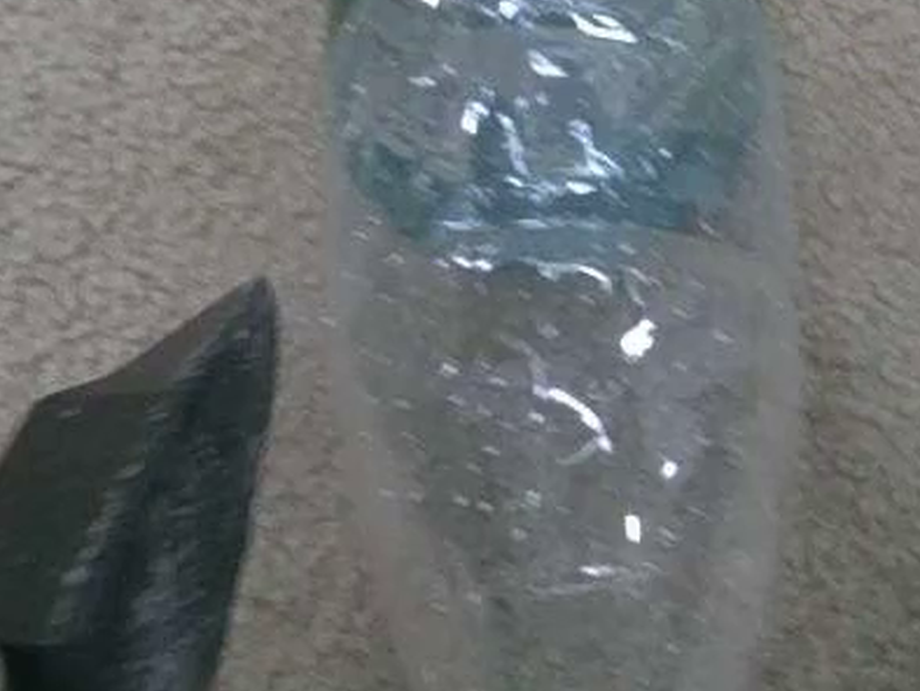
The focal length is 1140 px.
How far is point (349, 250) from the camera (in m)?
0.126
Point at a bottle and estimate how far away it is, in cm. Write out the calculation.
Pixel: (549, 250)
Edge pixels: (334, 298), (791, 266)
Span in the image = sqrt((791 - 334)^2 + (298 - 266)^2) = 458 px
Physical span: about 5.1 cm
Distance = focal length * physical span / span in the image = 1140 * 5.1 / 458 = 12.7 cm
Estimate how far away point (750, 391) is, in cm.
11.7
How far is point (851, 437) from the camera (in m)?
0.166
